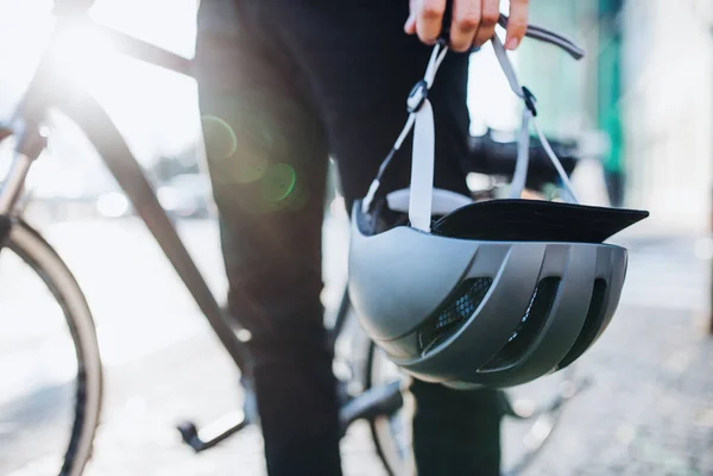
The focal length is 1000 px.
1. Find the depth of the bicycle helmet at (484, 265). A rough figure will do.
about 35 inches
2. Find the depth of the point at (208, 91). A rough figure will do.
about 48 inches
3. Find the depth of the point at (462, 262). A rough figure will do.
about 35 inches
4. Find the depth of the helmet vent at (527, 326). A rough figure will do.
about 37 inches
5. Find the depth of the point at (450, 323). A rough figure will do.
about 37 inches
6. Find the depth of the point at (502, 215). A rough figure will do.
about 35 inches
